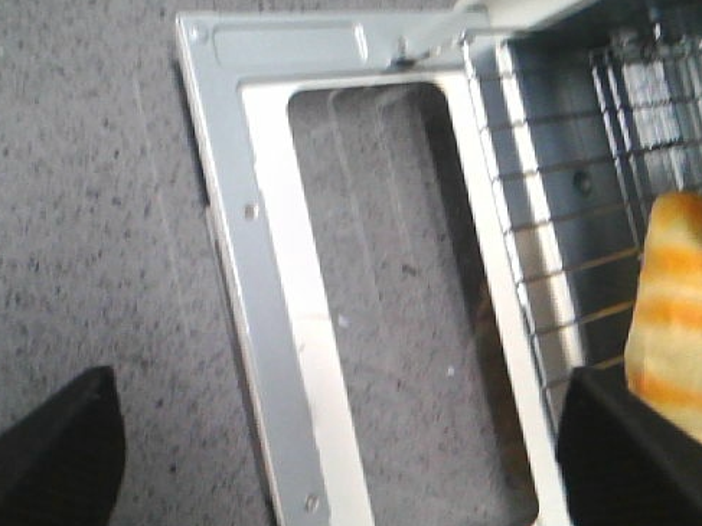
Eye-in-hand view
depth of the point at (673, 373): 319 millimeters
the point at (671, 343) depth from viewpoint: 320 millimeters
estimated 3D distance, the point at (346, 368) to the point at (560, 136): 171 millimeters
the point at (237, 454) range from camera: 302 millimeters
depth at the point at (532, 199): 361 millimeters
3D distance between the point at (671, 343) and the point at (647, 520): 256 millimeters
true distance the point at (532, 199) to the point at (237, 454): 189 millimeters
